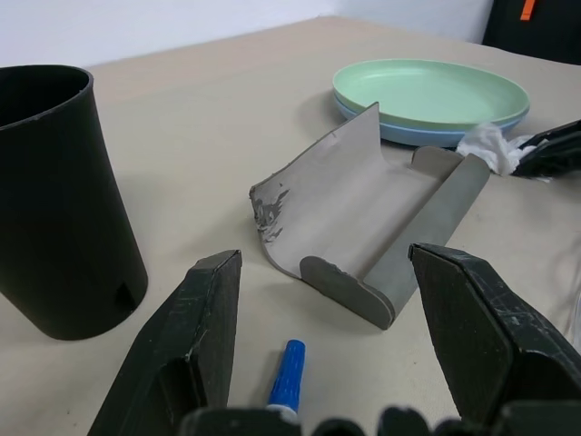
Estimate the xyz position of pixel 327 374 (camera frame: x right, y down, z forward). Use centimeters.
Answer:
(1.6, 7.1, 16.3)

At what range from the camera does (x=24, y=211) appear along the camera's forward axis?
4.85 inches

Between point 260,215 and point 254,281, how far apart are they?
0.041 m

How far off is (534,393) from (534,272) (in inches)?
6.94

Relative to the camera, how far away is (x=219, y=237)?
23.2 cm

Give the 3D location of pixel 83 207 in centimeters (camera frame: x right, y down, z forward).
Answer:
(-8.2, -0.5, 14.0)

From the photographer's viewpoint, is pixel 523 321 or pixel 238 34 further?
pixel 238 34

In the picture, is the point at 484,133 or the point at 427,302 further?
the point at 484,133

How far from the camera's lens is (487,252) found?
219 mm

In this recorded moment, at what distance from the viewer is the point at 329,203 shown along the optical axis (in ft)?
0.822

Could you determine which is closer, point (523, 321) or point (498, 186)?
point (523, 321)

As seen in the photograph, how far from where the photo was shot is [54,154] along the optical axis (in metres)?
0.122

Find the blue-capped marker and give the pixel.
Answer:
(288,374)

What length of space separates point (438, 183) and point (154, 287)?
0.208 metres

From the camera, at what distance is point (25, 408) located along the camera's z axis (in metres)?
0.154

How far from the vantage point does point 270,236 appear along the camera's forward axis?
0.213m

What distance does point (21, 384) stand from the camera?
0.529 ft

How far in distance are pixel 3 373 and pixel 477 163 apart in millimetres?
294
